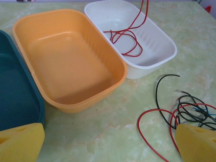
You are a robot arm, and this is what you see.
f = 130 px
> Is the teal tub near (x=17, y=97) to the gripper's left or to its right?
Left
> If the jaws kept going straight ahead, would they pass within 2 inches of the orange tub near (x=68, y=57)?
No
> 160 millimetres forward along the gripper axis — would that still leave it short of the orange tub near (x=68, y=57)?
Yes
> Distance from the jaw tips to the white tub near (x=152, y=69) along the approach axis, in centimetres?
20.6 centimetres
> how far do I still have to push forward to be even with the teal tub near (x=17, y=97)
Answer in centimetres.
13.2 centimetres
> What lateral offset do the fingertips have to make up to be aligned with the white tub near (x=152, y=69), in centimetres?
9.4 centimetres right
